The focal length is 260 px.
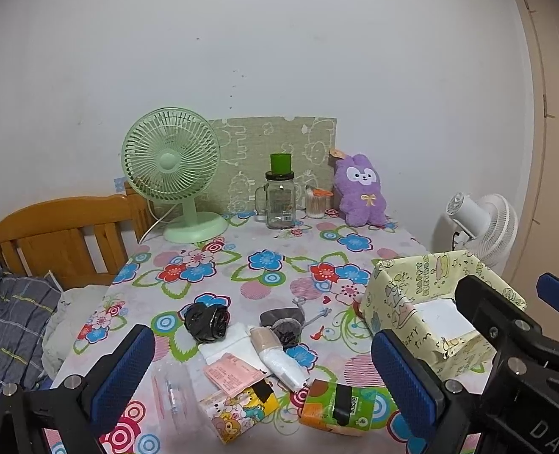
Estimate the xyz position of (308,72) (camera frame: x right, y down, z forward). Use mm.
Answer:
(90, -445, 652)

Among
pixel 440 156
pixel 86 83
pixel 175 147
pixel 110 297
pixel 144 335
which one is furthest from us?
pixel 440 156

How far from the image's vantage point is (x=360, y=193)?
67.6 cm

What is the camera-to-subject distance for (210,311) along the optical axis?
308 millimetres

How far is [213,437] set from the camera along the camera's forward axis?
196 mm

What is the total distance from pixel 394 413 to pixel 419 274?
20.2 centimetres

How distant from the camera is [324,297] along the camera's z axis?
415 mm

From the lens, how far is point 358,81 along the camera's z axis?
673 mm

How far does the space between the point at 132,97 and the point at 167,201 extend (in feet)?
1.22

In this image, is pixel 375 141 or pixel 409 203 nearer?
pixel 375 141

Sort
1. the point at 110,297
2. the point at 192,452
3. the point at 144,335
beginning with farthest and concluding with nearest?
the point at 110,297 > the point at 192,452 > the point at 144,335

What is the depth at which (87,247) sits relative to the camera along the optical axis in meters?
0.75

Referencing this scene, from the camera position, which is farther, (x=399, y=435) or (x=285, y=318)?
(x=285, y=318)

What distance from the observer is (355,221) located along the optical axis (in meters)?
0.68

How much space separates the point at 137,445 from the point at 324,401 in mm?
208

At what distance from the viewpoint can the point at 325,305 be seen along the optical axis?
1.307 ft

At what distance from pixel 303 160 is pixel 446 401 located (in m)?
0.74

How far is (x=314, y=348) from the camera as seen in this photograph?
0.32 m

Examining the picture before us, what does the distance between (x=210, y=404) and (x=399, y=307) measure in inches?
8.71

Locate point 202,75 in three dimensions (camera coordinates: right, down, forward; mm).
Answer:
(-204, -429, 619)

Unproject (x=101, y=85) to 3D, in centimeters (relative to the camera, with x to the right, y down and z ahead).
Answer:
(-52.1, -44.9, 56.6)

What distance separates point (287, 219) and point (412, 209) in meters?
0.50
